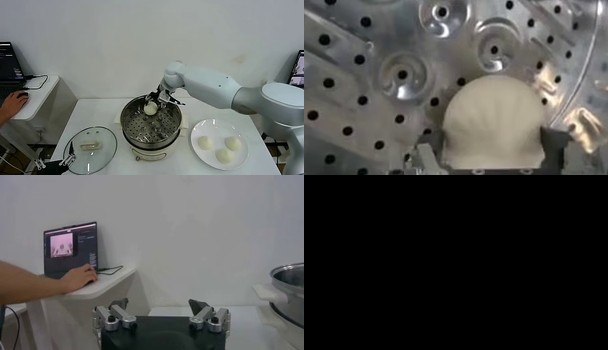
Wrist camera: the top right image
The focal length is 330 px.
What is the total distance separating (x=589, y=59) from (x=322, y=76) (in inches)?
8.15

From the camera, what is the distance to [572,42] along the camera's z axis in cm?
27.1

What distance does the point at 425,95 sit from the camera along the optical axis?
0.801 ft

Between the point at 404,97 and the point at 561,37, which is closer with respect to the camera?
the point at 404,97

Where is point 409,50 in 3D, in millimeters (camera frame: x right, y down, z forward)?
(-32, -26, 231)

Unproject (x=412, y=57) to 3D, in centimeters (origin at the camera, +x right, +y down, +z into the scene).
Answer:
(-3.0, -2.1, 23.3)

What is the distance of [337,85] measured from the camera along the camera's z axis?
0.220 m

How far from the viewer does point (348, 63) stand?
21.9 centimetres

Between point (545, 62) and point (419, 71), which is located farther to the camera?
point (545, 62)

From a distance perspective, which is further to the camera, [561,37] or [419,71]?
[561,37]

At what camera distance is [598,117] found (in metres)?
0.264

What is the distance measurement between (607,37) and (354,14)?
0.196 metres

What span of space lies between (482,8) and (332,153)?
0.466ft

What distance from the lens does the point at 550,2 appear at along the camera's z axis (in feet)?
0.846

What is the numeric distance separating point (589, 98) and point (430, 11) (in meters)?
0.148

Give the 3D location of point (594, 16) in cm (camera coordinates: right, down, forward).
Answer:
(11.8, -6.0, 27.1)

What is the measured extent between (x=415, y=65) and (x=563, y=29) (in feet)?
0.409

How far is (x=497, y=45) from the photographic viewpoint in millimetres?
251

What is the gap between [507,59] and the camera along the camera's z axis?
257 mm

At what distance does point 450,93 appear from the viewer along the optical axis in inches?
9.81

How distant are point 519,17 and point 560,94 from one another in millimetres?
75
